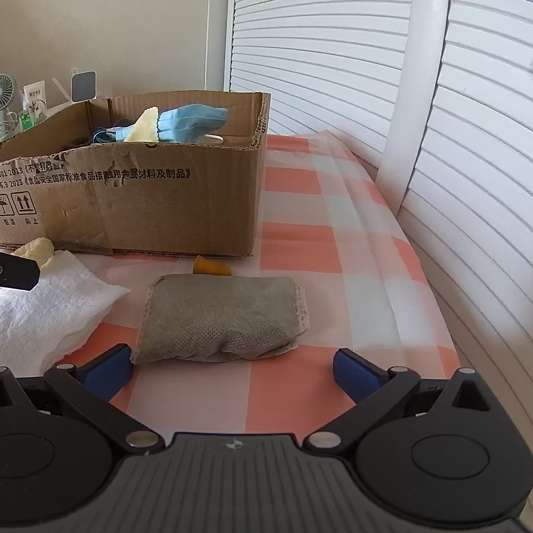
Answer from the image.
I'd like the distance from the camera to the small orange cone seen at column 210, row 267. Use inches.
7

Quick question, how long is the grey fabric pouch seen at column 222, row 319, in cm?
9

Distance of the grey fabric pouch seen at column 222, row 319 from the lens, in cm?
15

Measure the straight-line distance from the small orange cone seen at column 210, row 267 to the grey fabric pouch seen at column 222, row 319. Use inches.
2

